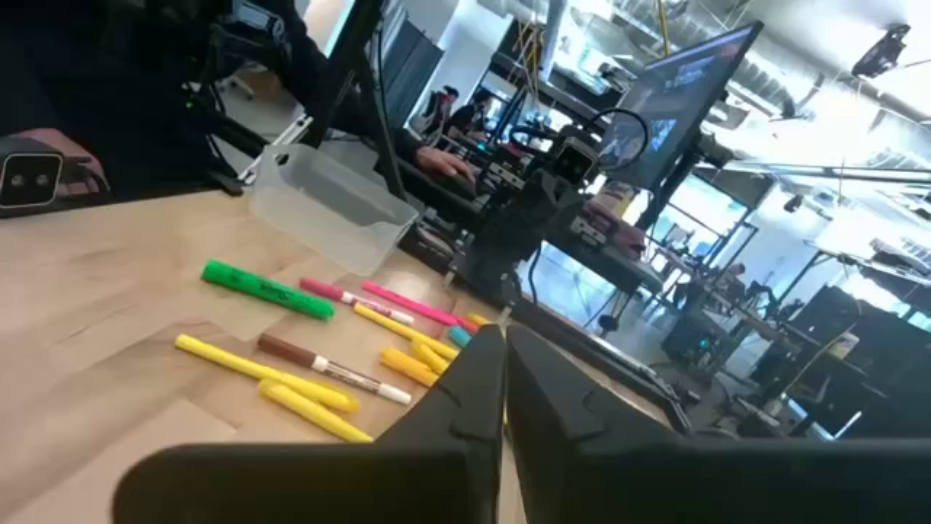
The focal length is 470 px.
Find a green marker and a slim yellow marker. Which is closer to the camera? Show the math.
Green marker: at (221, 274), depth ~ 41.5 cm
Slim yellow marker: at (380, 319), depth ~ 51.5 cm
Comparison: 41.5 < 51.5
Closer to the camera: green marker
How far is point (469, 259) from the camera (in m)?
0.791
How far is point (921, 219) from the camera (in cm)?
403.8
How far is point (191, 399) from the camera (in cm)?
29.7
